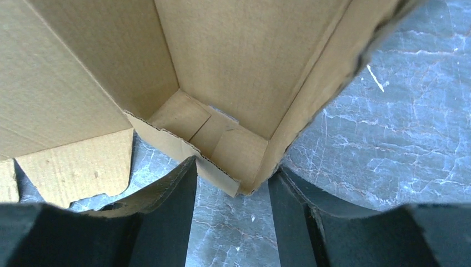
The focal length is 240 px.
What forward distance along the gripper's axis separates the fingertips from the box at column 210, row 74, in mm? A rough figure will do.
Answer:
49 millimeters
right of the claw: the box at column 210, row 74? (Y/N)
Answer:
N
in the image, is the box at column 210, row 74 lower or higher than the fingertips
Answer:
higher
